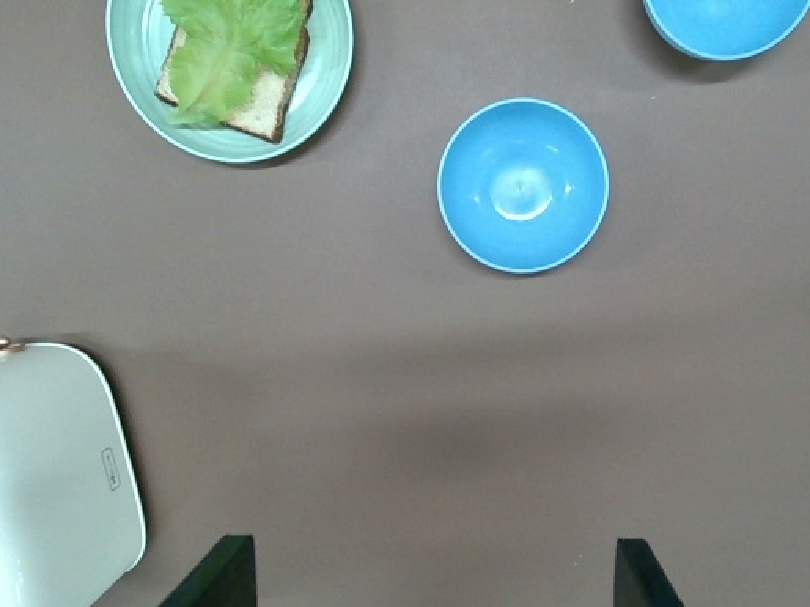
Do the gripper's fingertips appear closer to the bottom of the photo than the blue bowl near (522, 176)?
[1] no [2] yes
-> [2] yes
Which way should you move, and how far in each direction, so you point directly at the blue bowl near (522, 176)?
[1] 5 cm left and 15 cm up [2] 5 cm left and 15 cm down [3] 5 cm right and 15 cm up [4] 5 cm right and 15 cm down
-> [3] 5 cm right and 15 cm up
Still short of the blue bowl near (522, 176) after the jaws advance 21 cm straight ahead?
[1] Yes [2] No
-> [1] Yes
